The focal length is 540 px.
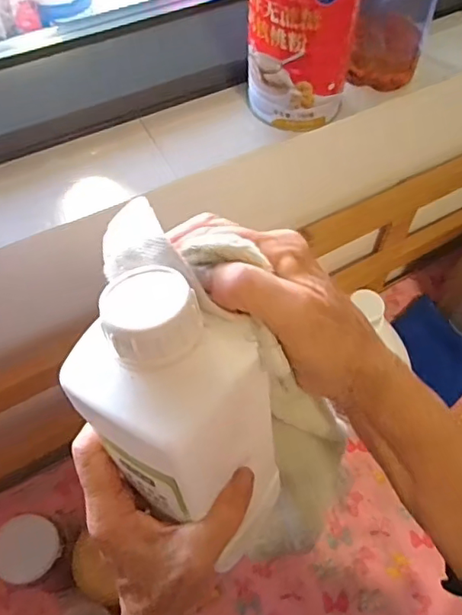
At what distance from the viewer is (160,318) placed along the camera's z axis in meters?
0.218

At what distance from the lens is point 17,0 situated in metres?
2.310

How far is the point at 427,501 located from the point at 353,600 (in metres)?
0.535

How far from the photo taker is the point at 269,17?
455 millimetres

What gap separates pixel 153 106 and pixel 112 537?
431 millimetres

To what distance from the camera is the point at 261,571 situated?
0.745 metres

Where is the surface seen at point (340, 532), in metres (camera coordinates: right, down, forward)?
(0.160, 0.324, 0.765)

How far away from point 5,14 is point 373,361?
2.637m

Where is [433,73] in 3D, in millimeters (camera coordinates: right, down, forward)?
(243, -279, 621)

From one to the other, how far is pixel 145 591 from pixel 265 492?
0.105 m

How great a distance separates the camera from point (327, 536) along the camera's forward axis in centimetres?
77.0

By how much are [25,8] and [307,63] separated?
2304 mm

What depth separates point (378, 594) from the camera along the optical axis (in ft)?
2.370

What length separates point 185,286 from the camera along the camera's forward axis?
227 millimetres

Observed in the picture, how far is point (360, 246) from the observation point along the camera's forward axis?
2.744 ft

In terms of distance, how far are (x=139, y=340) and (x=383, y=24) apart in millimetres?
478

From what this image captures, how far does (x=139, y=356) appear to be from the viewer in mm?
218

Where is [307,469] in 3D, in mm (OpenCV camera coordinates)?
(59, 122, 402)
